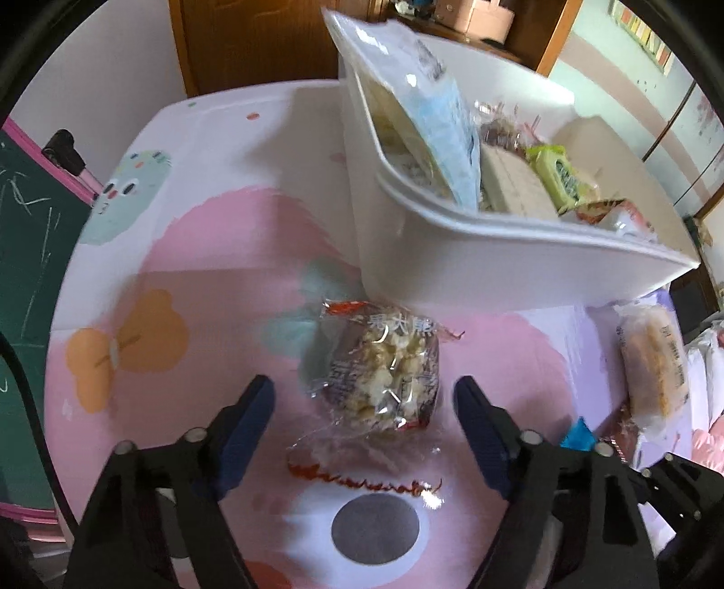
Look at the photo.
distance camera to pixel 193,350: 11.8 cm
distance from pixel 193,350 to pixel 412,132: 13.7 cm
farther of pixel 300,488 and pixel 211,162: pixel 211,162
true distance pixel 211,162 to pixel 300,488: 22.1 cm
3D dist pixel 310,147 to pixel 457,481: 23.3 cm
camera depth of pixel 541,197: 14.8 cm
